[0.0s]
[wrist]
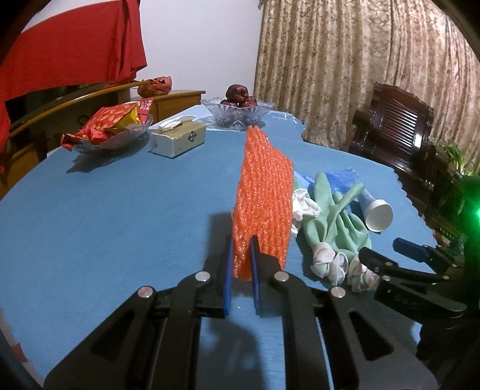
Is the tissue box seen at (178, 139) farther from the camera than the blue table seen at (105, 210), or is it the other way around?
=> the tissue box
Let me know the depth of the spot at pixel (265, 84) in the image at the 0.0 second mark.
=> approximately 2153 mm
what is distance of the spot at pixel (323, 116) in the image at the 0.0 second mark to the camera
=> approximately 1888 mm
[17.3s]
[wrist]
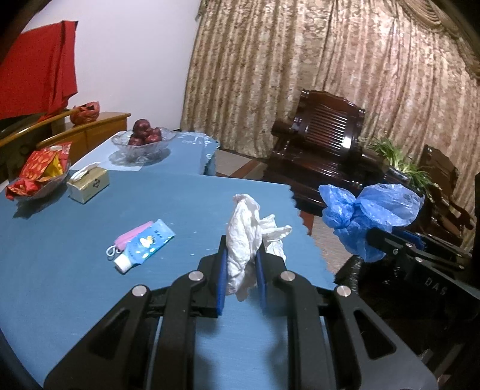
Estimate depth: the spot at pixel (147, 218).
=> approximately 376 mm
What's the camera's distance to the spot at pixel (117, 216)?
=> approximately 360 mm
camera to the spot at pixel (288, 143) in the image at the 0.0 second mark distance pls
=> approximately 469 mm
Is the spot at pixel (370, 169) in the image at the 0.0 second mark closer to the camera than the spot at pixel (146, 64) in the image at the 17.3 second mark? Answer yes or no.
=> yes
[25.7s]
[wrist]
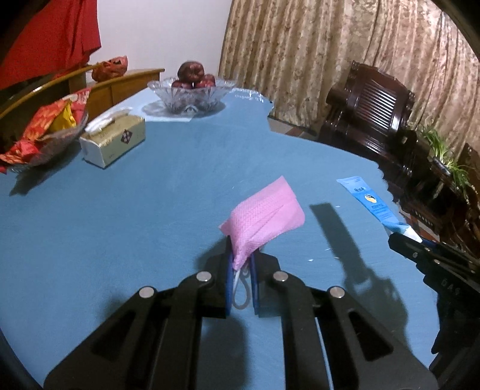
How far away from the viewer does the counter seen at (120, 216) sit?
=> approximately 198 mm
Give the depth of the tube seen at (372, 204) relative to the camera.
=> approximately 174 mm
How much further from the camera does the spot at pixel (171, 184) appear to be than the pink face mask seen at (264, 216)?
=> approximately 132 mm
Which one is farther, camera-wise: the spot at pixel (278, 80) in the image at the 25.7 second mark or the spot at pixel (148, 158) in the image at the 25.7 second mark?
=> the spot at pixel (278, 80) in the image at the 25.7 second mark
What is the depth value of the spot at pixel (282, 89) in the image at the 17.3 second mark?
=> approximately 1807 mm
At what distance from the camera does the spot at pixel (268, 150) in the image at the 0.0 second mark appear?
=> approximately 161 mm
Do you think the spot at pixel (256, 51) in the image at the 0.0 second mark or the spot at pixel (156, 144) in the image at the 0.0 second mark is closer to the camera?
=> the spot at pixel (156, 144) in the image at the 0.0 second mark
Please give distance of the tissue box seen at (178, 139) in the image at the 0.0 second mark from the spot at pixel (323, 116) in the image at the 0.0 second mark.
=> approximately 2050 mm
